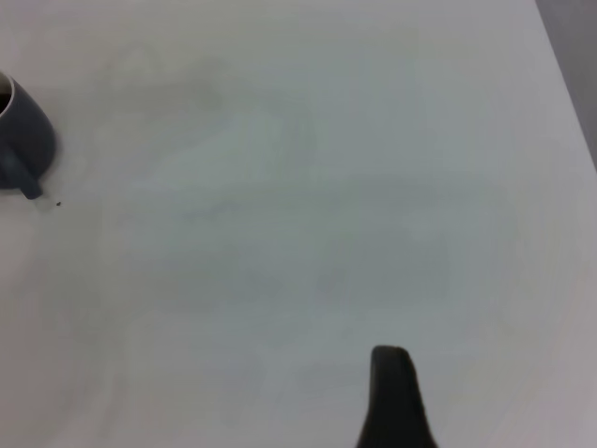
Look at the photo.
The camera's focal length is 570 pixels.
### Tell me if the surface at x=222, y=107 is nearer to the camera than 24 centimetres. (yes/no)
no

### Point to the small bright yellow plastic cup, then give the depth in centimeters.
I can't see the small bright yellow plastic cup here.

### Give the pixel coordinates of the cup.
x=22, y=139

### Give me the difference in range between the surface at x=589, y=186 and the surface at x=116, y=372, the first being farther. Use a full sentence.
Measured from the camera, the surface at x=589, y=186 sits behind the surface at x=116, y=372 by 8.7 centimetres.

